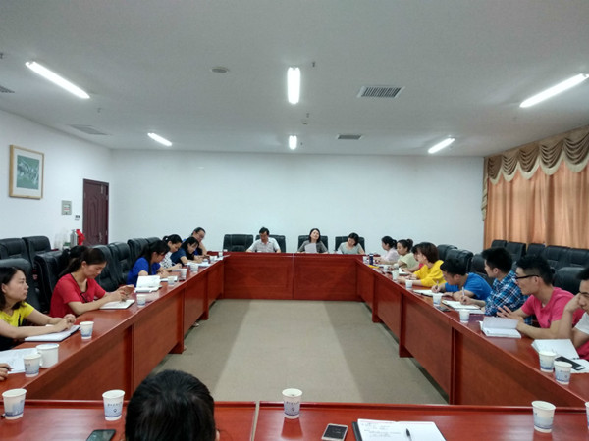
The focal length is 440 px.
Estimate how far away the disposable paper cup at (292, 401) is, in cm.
155.0
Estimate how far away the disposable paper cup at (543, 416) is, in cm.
148.4
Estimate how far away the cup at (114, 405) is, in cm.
155.2
